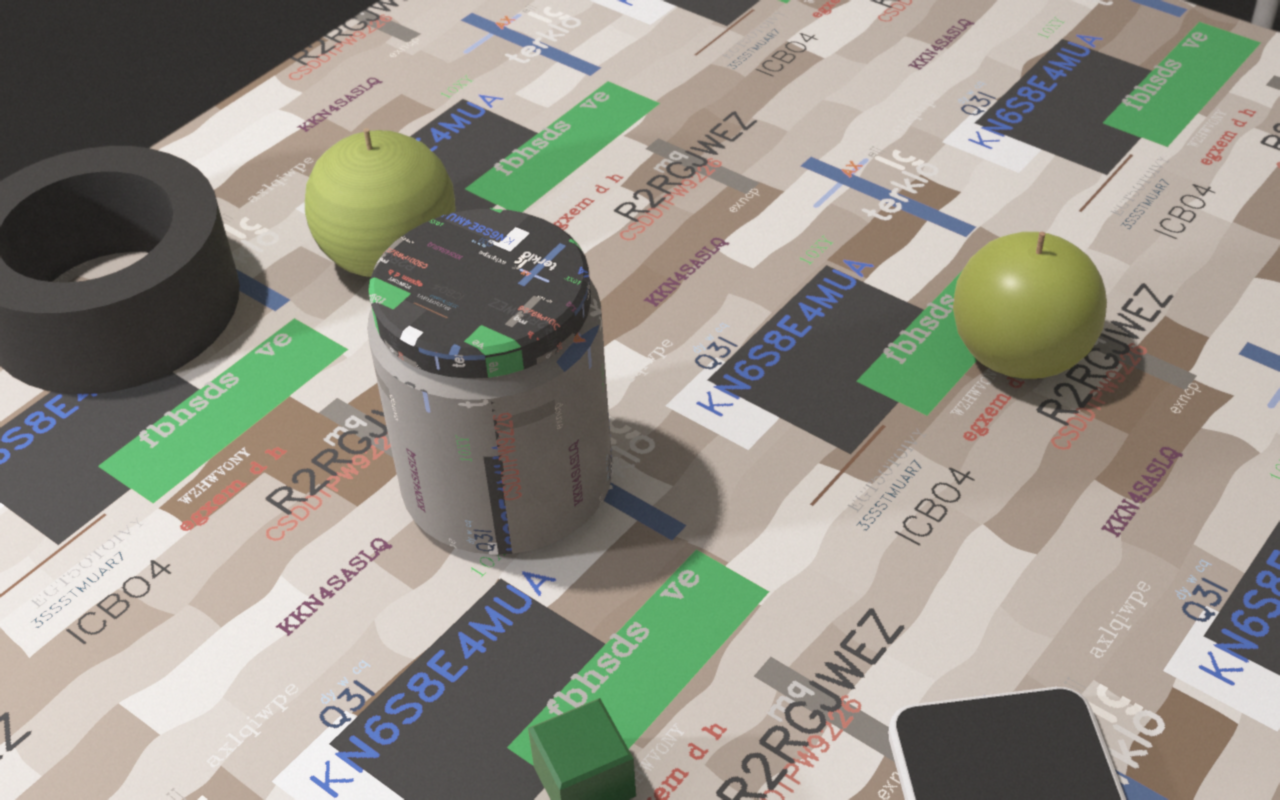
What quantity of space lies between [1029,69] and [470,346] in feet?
1.39

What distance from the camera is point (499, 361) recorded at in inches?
22.31

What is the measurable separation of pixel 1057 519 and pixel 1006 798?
13.5 centimetres

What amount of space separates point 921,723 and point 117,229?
1.444ft

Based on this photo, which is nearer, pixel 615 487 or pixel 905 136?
pixel 615 487

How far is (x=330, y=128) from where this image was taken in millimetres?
844

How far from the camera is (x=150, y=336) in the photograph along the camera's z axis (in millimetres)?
702

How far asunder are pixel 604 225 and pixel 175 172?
0.20 metres

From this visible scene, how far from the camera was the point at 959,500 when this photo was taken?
0.65m

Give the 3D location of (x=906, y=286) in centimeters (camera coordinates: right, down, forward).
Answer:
(12.1, -5.1, 74.3)

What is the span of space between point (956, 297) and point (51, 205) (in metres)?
0.41

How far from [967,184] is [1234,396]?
17.3 centimetres

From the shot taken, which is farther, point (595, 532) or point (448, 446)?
point (595, 532)

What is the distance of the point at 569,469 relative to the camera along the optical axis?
61.7 cm

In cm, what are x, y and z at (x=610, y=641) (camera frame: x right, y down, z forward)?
(-1.1, 9.0, 61.1)

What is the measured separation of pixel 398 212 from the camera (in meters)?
0.72

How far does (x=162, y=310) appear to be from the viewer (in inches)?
27.51

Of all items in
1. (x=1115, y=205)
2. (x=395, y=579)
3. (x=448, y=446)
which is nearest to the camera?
(x=448, y=446)

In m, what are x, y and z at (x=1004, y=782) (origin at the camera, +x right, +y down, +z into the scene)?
(0.123, 0.129, 0.555)

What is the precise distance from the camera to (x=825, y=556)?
0.64 metres

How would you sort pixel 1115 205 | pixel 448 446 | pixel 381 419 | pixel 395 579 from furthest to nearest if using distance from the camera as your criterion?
pixel 1115 205, pixel 381 419, pixel 395 579, pixel 448 446

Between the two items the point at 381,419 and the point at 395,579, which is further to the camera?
the point at 381,419

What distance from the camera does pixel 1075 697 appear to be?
1.894 ft
